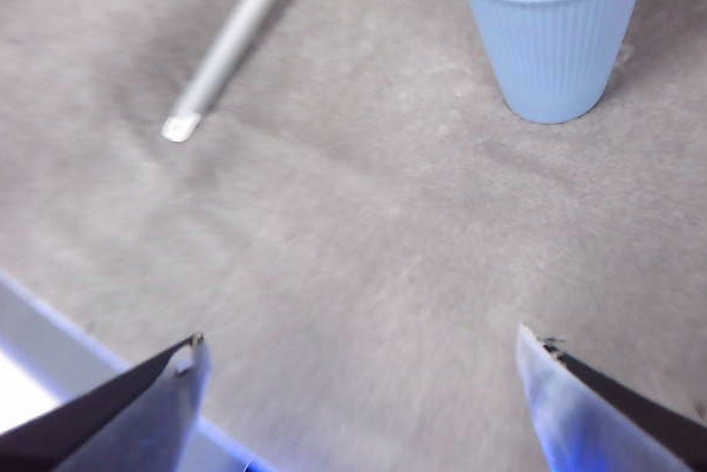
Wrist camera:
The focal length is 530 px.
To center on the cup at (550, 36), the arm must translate right.
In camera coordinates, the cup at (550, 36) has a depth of 0.222 m.
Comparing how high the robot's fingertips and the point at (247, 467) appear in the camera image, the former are higher.
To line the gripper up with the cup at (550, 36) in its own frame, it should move 0.076 m right and 0.072 m up.
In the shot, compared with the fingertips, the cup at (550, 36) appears higher.
